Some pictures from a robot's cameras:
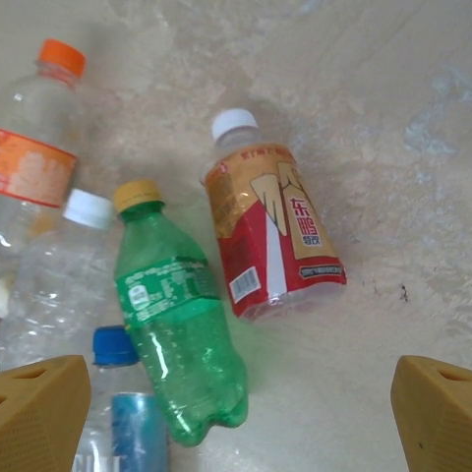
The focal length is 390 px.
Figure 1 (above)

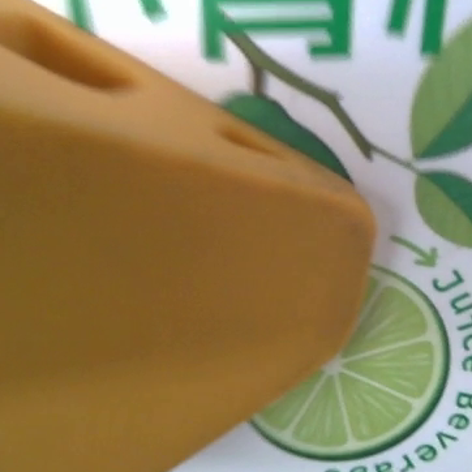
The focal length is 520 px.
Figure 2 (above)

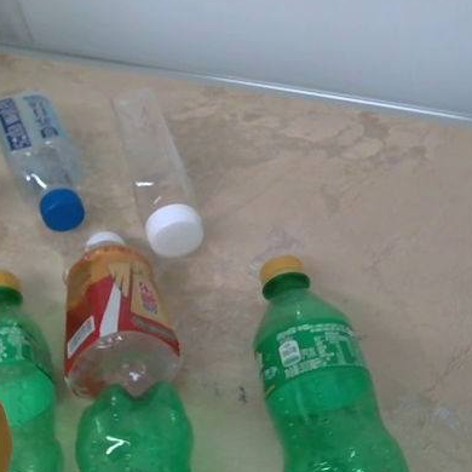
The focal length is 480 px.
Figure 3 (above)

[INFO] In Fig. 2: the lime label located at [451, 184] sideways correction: 0.023 meters right
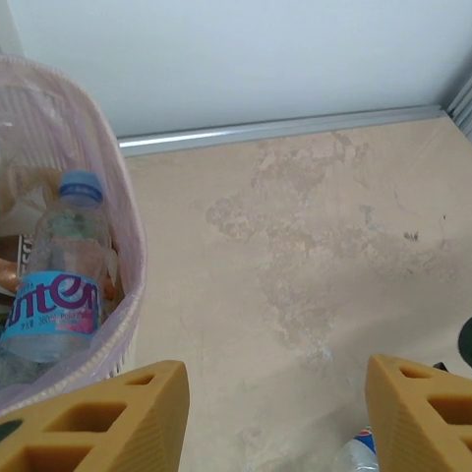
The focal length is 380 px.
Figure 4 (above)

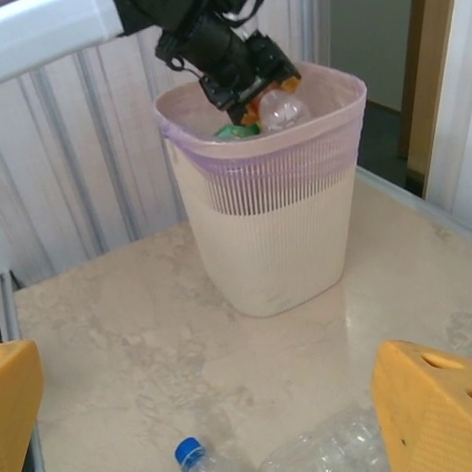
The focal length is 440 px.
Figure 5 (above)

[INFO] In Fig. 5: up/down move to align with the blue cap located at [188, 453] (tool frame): 0.376 meters down
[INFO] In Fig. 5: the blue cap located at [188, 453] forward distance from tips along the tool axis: 0.225 meters
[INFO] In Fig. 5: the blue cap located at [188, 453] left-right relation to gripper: left
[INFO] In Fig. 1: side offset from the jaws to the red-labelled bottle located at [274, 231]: 0.017 meters right
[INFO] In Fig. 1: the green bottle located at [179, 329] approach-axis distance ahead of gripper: 0.100 meters
